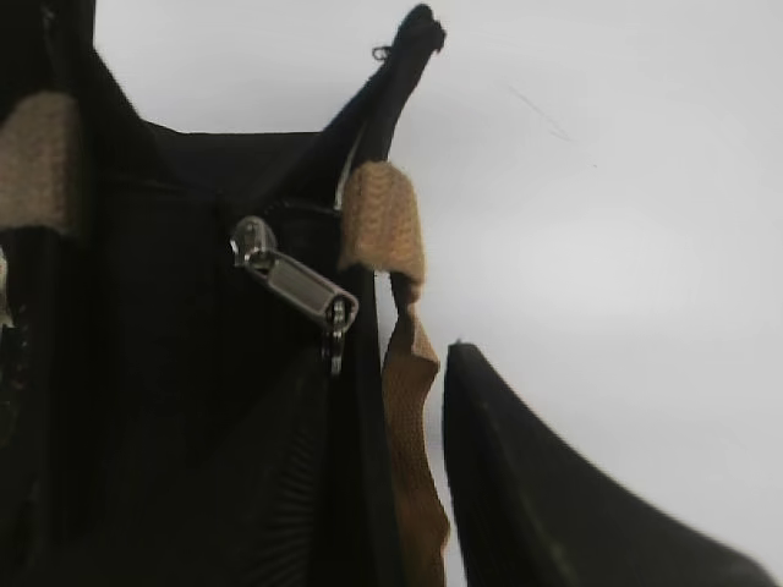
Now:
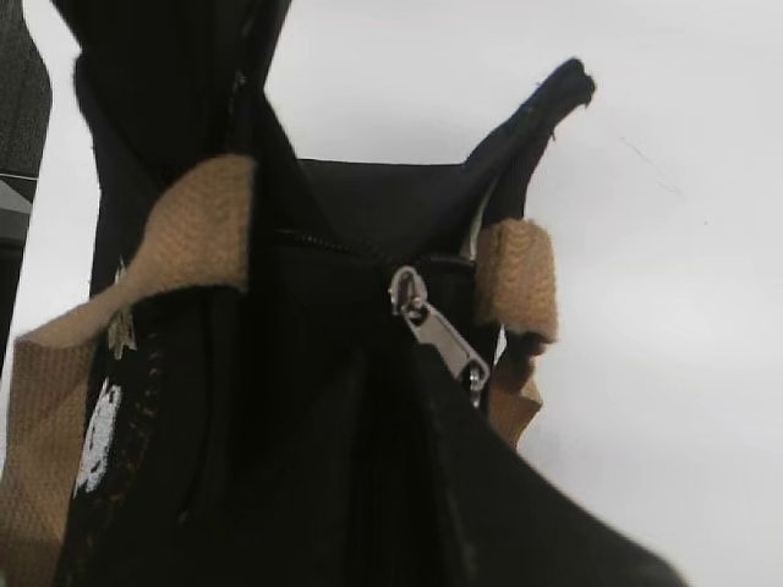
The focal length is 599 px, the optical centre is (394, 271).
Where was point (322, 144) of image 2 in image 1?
[215, 112]
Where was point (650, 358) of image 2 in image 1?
[556, 302]
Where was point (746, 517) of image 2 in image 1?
[656, 444]
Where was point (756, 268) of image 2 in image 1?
[651, 208]
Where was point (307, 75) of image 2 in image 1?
[194, 41]
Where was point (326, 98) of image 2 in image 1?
[215, 64]
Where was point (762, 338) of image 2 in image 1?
[660, 274]
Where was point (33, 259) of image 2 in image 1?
out of view
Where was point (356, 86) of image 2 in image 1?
[246, 50]
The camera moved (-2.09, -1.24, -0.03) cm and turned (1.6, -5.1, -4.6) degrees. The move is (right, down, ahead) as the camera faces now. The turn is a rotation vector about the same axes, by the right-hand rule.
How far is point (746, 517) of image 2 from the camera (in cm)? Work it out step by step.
Same point in image 1: (656, 444)
Lens distortion: small
Corrected for the turn = (656, 444) rotated by (-1.6, 5.1, 4.6) degrees = (709, 494)
Parallax in x = 709 - 746 = -37 px
Pixels from centre = 709 - 394 = 315 px
Depth = (focal length · move right - pixels from centre · move ahead) / parallax = (599 · (-2.09) - 315 · (-0.03)) / (-37) = (-1251.91 - (-9.45)) / (-37) = -1242.46 / (-37) = 33.6 cm
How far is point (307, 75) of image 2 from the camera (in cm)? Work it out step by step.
Same point in image 1: (194, 41)
Lens distortion: small
Corrected for the turn = (194, 41) rotated by (-1.6, 5.1, 4.6) degrees = (271, 53)
Parallax in x = 271 - 307 = -36 px
Pixels from centre = 271 - 394 = -123 px
Depth = (focal length · move right - pixels from centre · move ahead) / parallax = (599 · (-2.09) - (-123) · (-0.03)) / (-36) = (-1251.91 - 3.69) / (-36) = -1255.6 / (-36) = 34.9 cm
